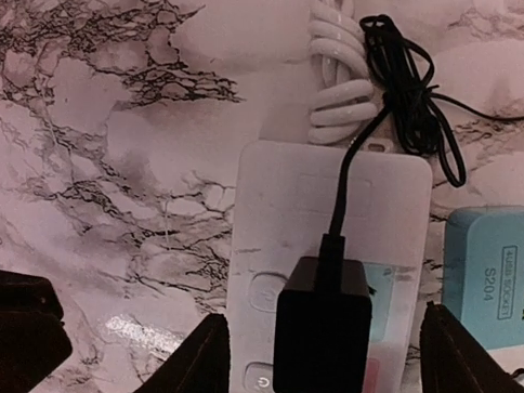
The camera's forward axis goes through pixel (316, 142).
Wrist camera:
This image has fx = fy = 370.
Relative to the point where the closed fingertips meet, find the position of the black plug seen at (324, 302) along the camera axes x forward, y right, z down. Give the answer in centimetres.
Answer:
(-0.1, 0.1, -1.0)
